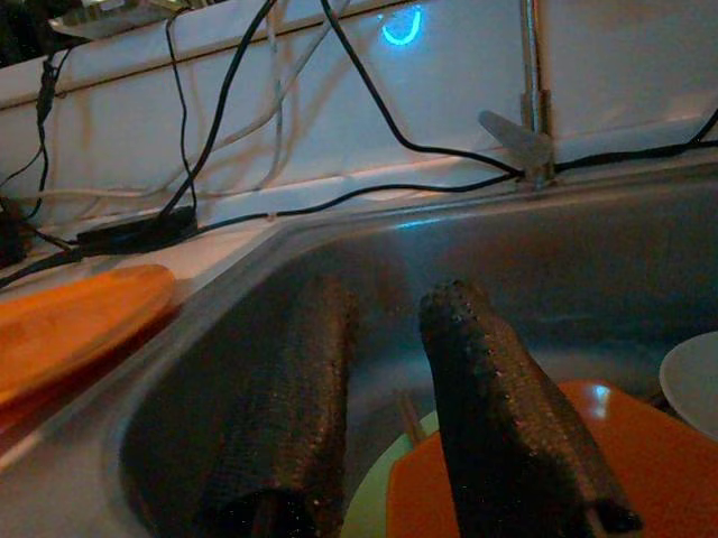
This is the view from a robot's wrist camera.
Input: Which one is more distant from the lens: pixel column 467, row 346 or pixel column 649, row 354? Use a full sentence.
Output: Seen from the camera, of pixel column 467, row 346 and pixel column 649, row 354 the further one is pixel column 649, row 354.
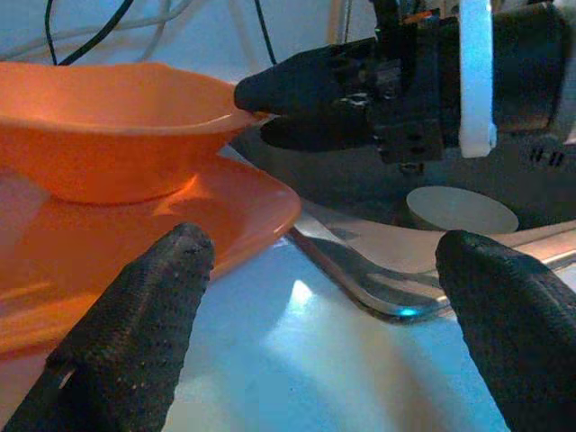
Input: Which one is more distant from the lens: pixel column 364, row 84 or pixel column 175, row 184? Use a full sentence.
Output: Seen from the camera, of pixel column 364, row 84 and pixel column 175, row 184 the further one is pixel column 175, row 184.
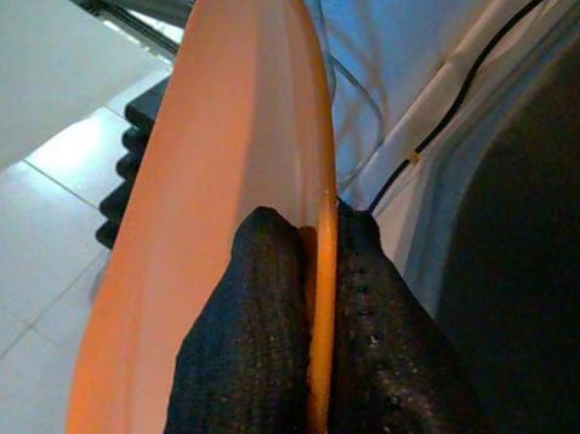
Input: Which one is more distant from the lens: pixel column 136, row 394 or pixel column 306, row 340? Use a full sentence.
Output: Seen from the camera, of pixel column 136, row 394 and pixel column 306, row 340 the further one is pixel column 136, row 394.
